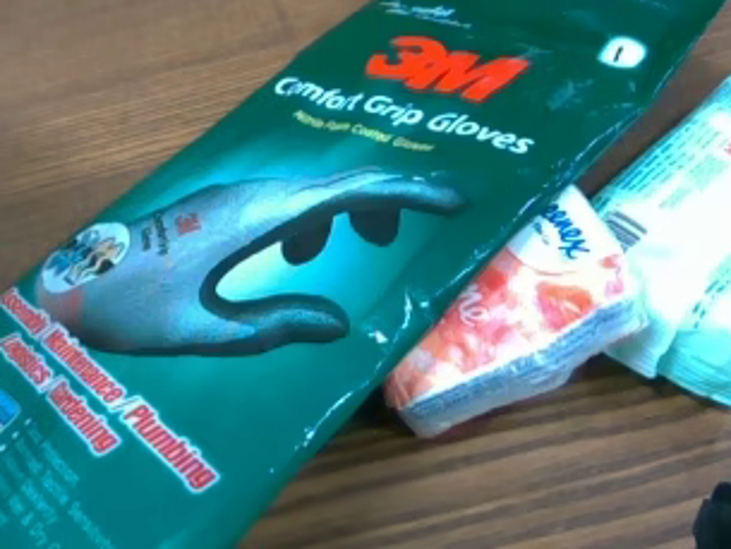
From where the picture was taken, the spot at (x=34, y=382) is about 208 millimeters away.
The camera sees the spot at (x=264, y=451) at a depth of 175 millimeters.
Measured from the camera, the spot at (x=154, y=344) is 202 millimeters away.
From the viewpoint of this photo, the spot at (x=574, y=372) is 236 millimeters away.
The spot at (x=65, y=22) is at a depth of 340 millimeters.
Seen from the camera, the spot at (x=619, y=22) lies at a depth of 264 millimeters.
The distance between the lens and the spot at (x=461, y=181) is 221 millimeters.
